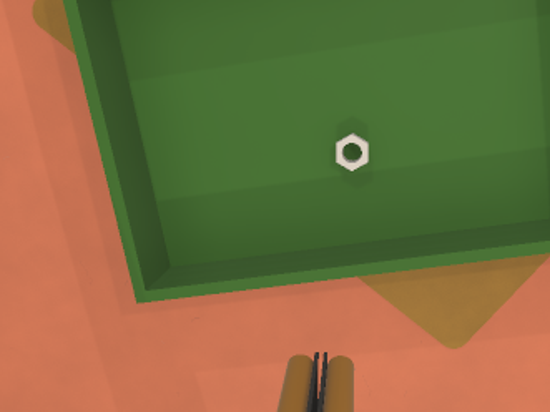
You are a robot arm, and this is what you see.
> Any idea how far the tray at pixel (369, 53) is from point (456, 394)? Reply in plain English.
Around 23.5 centimetres, point to point.
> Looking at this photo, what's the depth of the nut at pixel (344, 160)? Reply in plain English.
Around 36.9 centimetres.
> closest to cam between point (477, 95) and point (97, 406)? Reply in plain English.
That would be point (477, 95).
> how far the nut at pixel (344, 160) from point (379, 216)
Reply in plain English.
~4.5 centimetres
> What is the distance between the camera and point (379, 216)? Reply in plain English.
It's roughly 38.3 centimetres from the lens.
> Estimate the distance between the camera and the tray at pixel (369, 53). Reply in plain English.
The camera is 36.3 centimetres from the tray at pixel (369, 53).
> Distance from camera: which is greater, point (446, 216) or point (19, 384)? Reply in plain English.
Looks like point (19, 384).
